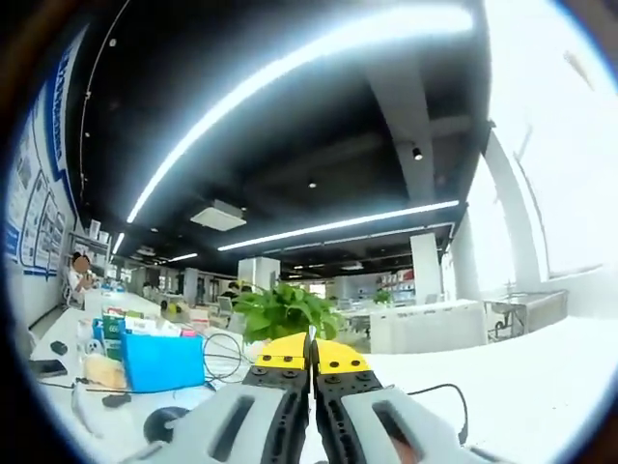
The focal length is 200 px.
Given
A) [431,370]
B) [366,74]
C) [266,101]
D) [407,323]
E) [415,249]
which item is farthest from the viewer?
[415,249]

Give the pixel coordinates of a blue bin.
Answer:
[159,372]

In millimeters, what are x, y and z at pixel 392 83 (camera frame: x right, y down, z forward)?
(655, -1427, 1394)

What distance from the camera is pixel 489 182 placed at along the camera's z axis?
204.9 centimetres

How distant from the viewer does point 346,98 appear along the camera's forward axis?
1.724m

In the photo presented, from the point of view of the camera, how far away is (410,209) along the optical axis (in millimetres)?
3553

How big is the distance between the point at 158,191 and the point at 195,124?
2.208 meters

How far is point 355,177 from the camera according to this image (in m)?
2.960

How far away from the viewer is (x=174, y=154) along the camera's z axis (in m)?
1.902

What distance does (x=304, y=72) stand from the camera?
56.88 inches

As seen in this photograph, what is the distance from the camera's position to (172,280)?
4.818 meters

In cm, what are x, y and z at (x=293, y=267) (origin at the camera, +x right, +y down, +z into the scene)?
(-75.9, 76.2, 552.7)

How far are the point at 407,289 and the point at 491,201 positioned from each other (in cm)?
318.4

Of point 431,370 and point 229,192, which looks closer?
point 431,370

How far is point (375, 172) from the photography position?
282.8cm

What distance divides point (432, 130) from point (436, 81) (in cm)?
72.5

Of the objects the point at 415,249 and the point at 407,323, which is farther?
the point at 415,249

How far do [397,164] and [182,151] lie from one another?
2.855 meters
